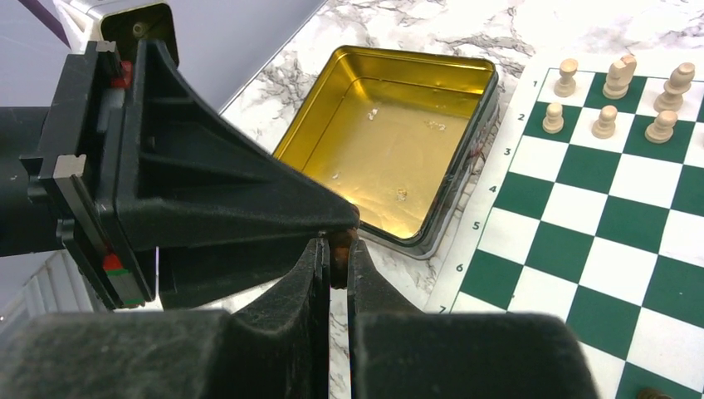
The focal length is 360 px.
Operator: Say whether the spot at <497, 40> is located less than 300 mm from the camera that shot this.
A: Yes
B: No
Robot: B: No
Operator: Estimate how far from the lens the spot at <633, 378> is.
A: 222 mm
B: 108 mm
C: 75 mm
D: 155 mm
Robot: A: 222 mm
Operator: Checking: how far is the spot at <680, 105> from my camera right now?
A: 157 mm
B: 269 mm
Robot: B: 269 mm
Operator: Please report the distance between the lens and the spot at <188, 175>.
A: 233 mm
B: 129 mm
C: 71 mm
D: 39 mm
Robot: B: 129 mm
